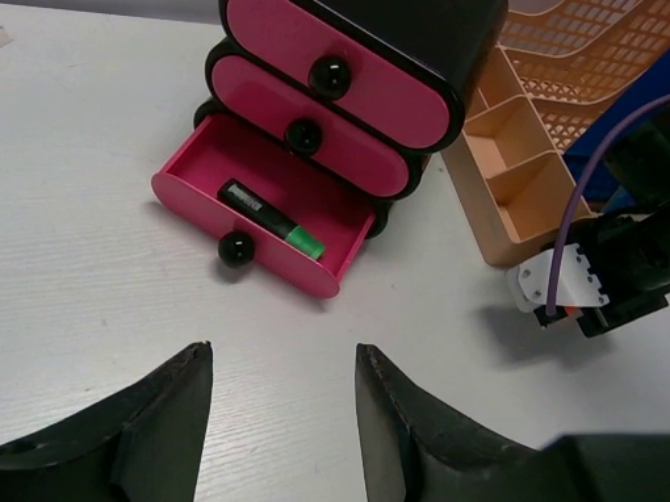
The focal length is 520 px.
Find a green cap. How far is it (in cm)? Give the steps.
Pixel: (300, 238)
Opposite edges: (291, 232), (321, 255)
Size in the image = sqrt((321 - 291)^2 + (255 - 232)^2) = 38 px
Physical size ≈ 3.3 cm
Distance = focal length * physical size / size in the image = 520 * 3.3 / 38 = 45.2 cm
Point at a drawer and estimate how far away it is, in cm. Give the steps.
Pixel: (314, 133)
Opposite edges: (207, 65), (412, 191)
Size in the image = sqrt((412 - 207)^2 + (191 - 65)^2) = 241 px
Physical size ≈ 19.3 cm
Distance = focal length * physical size / size in the image = 520 * 19.3 / 241 = 41.6 cm
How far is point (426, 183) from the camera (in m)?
0.57
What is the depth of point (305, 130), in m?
0.40
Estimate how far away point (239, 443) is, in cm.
37.1
